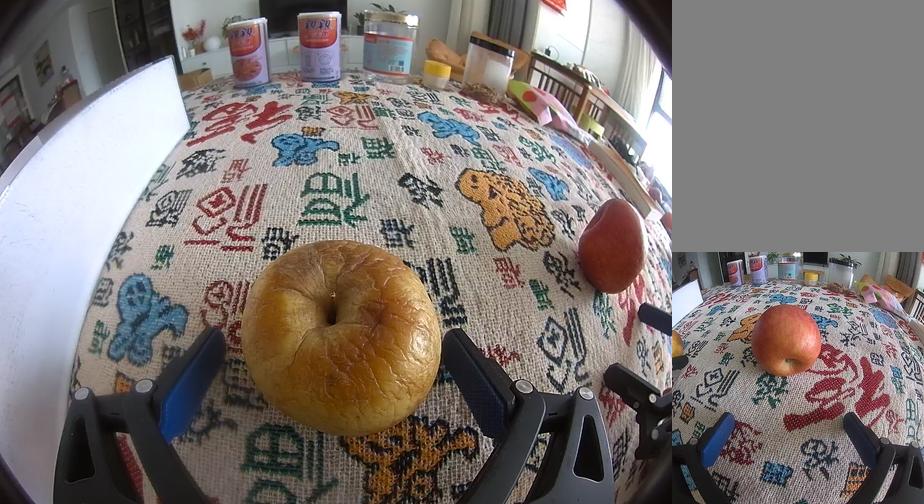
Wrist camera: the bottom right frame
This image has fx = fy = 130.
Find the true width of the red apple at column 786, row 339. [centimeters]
6.0 cm
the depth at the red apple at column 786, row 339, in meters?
0.092 m
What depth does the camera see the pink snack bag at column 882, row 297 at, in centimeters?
24.7 cm
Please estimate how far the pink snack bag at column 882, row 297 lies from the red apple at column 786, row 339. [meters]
0.376 m
